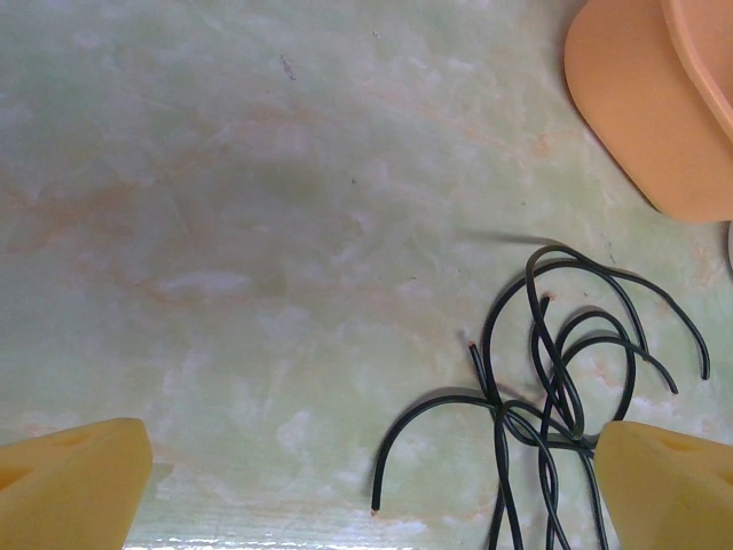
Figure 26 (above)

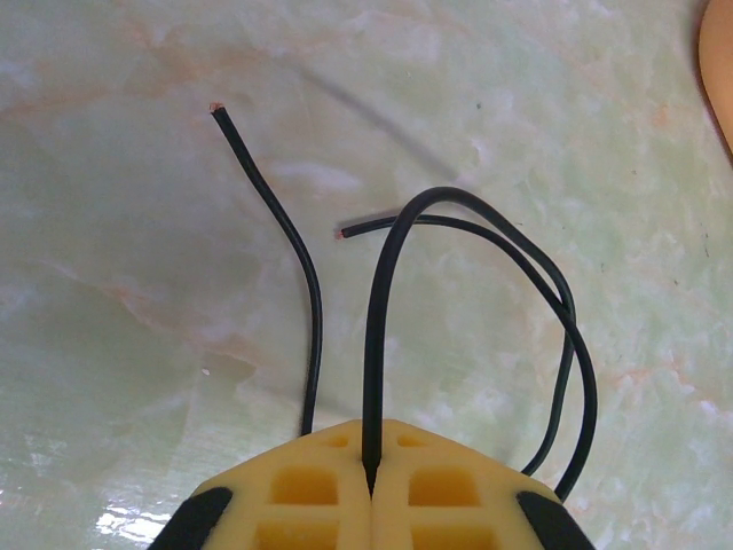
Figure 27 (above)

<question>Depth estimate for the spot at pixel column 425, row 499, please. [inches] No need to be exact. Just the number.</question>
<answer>3</answer>
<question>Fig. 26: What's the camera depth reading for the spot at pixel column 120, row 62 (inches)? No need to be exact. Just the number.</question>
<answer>6</answer>
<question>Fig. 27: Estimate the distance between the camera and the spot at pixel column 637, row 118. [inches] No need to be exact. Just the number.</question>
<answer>8</answer>
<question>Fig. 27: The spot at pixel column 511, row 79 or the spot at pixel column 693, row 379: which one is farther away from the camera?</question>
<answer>spot at pixel column 693, row 379</answer>
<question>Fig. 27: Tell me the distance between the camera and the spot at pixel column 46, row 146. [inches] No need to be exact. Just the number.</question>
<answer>4</answer>
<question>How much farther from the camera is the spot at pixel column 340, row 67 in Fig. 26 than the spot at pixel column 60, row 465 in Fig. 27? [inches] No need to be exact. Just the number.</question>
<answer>3</answer>
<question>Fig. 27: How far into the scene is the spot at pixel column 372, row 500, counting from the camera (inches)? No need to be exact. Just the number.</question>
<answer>2</answer>
